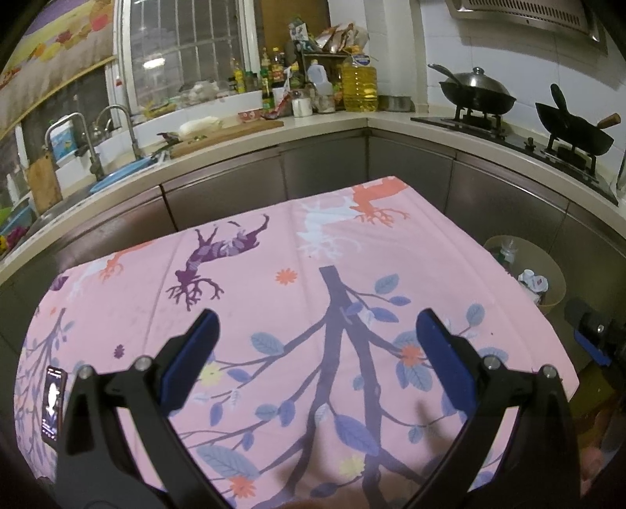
The surface at column 192, row 117 appears at a camera distance of 88.9 cm.
The surface at column 241, row 46 appears at a camera distance of 92.1 cm.
The surface at column 158, row 313 appears at a camera distance of 30.1 cm.
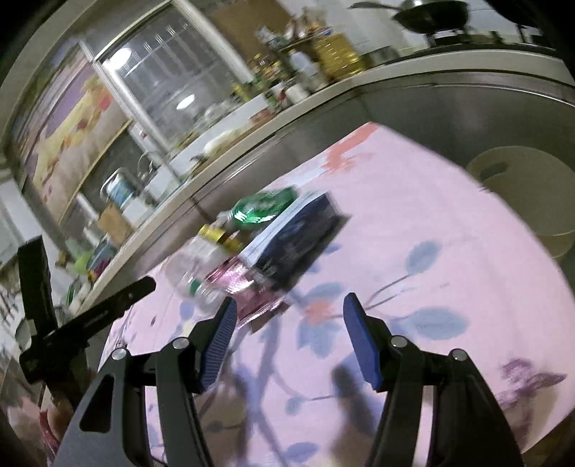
The surface at column 260, row 308 appears at a camera distance of 22.4 cm.
The surface at column 216, row 138 appears at a camera distance of 96.0 cm.
The surface at column 210, row 144 appears at a camera distance of 95.3 cm.
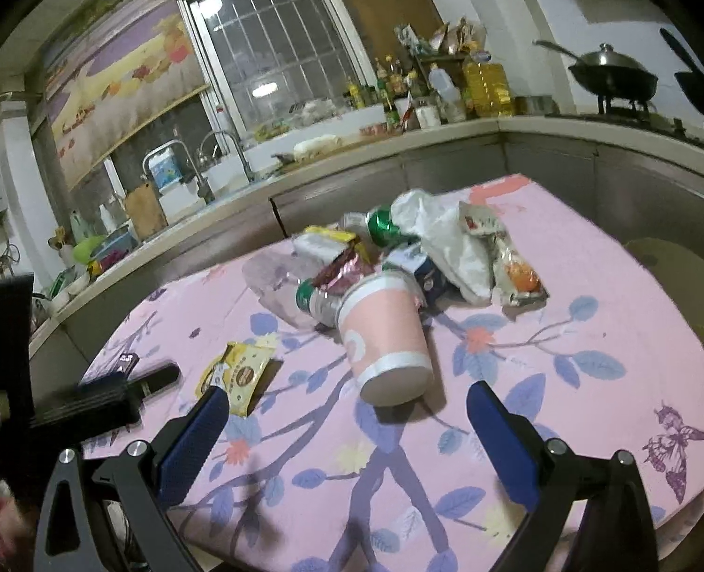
The surface at column 343, row 363 appears at a camera distance of 25.3 cm.
The surface at column 503, row 472 appears at a camera distance of 7.0 cm.
The surface at column 220, row 99 appears at a camera distance of 105.9 cm.
